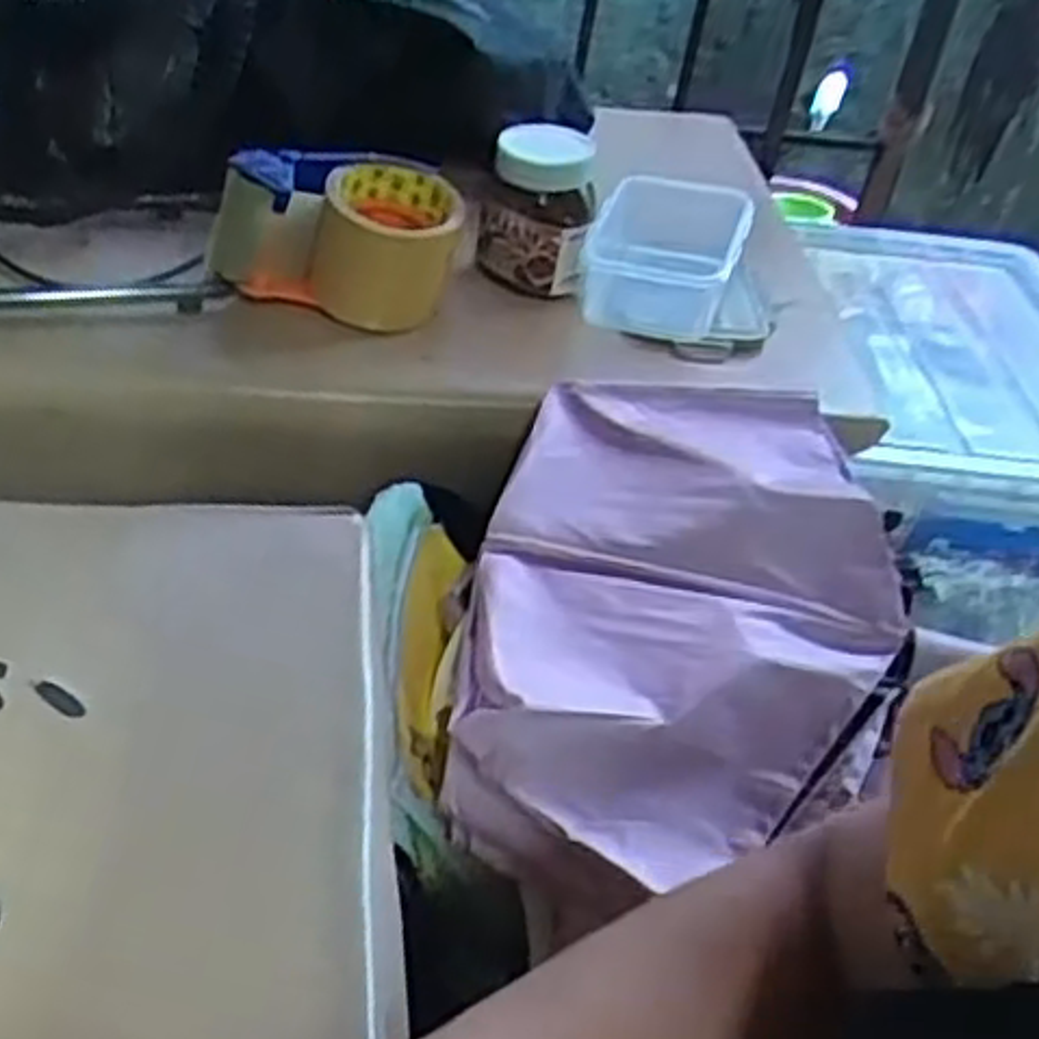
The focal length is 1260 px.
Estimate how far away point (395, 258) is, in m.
0.78
